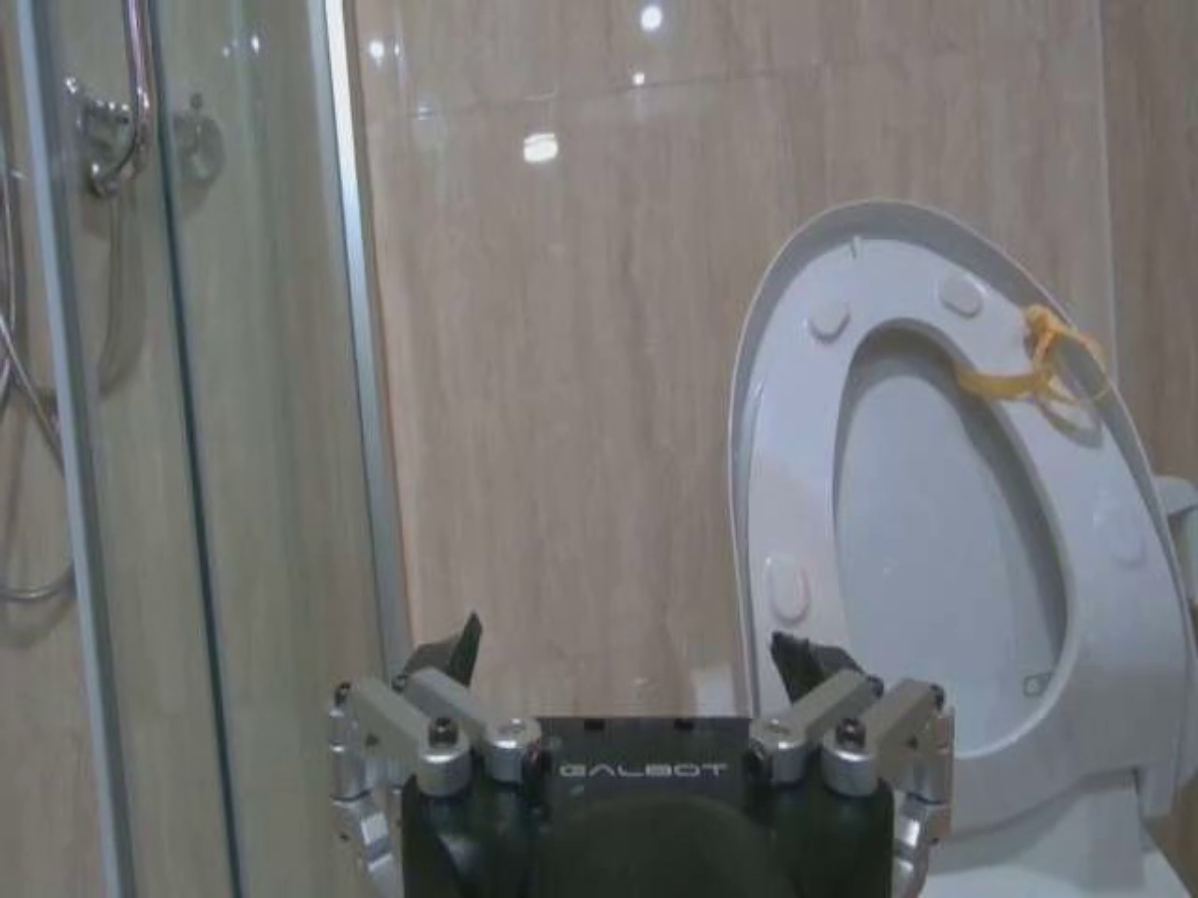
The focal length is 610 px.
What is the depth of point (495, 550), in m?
0.84
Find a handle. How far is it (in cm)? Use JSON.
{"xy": [143, 103], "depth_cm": 44.8}
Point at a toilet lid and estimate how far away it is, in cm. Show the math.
Pixel: (959, 537)
Edge pixels: (735, 531), (1153, 495)
Apparent size = sqrt((1153 - 735)**2 + (531 - 495)**2) = 420 px
Actual size ~ 36.6 cm
Distance from the camera = focal length * actual size / apparent size = 610 * 36.6 / 420 = 53.2 cm
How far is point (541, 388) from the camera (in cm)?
84.7
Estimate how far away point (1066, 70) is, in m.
0.86
